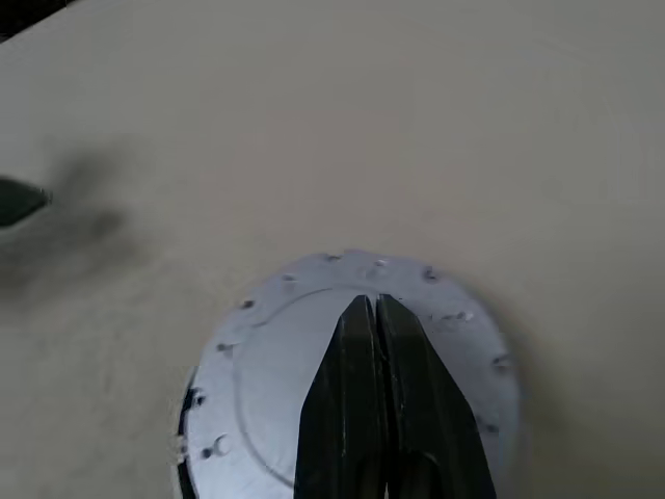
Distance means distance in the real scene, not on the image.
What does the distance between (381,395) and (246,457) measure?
0.04m

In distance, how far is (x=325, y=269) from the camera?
119 millimetres

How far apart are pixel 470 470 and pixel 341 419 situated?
1.9 centimetres

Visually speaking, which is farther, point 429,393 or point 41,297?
point 41,297

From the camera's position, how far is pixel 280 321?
110mm

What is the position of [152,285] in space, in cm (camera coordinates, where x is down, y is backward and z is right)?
(1.6, -17.9, -7.7)

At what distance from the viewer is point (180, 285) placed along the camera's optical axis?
0.572 feet

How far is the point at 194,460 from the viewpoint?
96 millimetres

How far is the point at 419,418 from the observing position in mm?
62

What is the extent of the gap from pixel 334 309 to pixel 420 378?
0.144ft

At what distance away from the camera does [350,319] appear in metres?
0.08

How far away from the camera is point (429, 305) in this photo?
0.11m

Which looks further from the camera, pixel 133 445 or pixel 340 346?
pixel 133 445

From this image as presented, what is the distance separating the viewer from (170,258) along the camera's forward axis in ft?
0.61

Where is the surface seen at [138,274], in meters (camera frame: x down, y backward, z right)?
(0.012, -0.185, -0.085)

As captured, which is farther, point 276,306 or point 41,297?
point 41,297

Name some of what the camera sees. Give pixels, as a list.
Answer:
- silver lid (313, 355)
